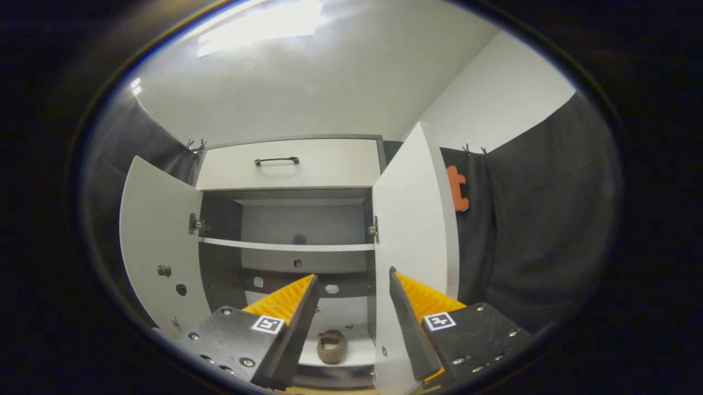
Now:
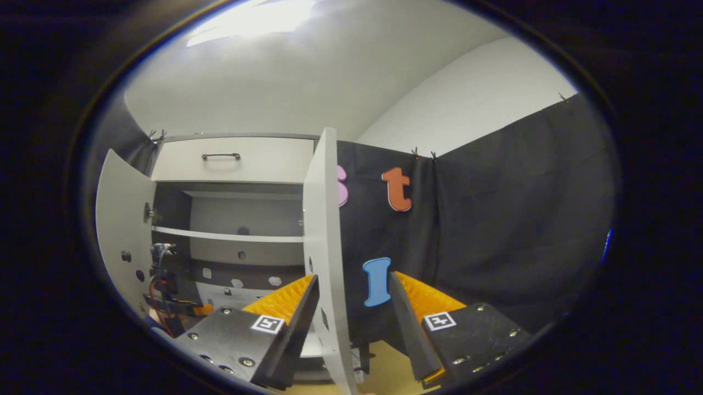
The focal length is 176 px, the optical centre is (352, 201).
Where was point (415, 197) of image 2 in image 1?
[472, 195]
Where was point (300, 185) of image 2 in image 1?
[368, 188]
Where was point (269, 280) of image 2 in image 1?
[326, 287]
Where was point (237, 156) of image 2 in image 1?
[295, 159]
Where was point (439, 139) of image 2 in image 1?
[485, 134]
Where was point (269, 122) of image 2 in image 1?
[310, 128]
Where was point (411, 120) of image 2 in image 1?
[453, 116]
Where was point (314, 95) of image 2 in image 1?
[352, 98]
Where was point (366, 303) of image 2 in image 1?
hidden
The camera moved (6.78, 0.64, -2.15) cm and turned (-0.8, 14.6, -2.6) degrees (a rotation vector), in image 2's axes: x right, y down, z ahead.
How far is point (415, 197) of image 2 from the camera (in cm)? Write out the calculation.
Same point in image 1: (472, 195)
Lens distortion: too large to triangulate
Depth ≈ 93.7 cm
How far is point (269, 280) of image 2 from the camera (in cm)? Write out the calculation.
Same point in image 1: (326, 287)
Lens distortion: too large to triangulate
Depth ≈ 57.2 cm
